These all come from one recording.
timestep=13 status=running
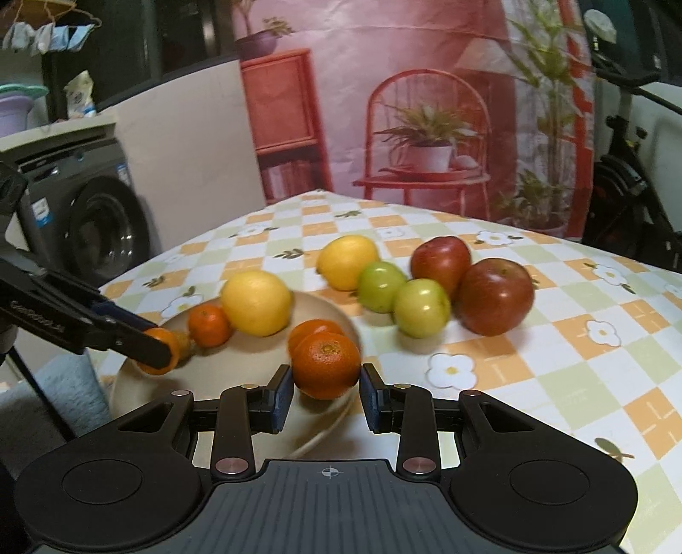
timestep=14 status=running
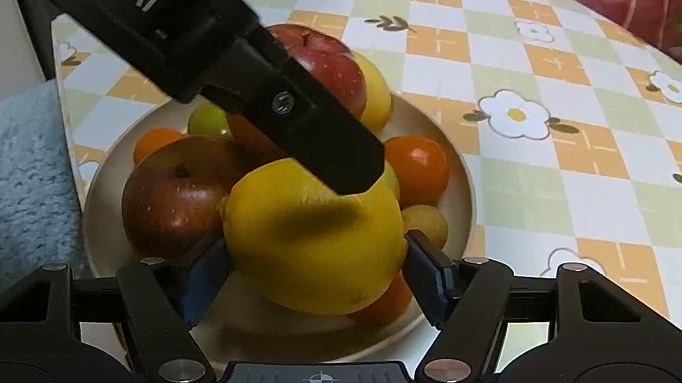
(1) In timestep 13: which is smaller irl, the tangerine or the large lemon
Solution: The tangerine
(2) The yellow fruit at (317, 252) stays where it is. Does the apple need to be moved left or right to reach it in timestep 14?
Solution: Right
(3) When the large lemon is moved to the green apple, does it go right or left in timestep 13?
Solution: Right
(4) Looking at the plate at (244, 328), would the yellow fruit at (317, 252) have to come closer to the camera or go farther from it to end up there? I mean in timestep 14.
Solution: Farther
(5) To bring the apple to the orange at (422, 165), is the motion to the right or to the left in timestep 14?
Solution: Right
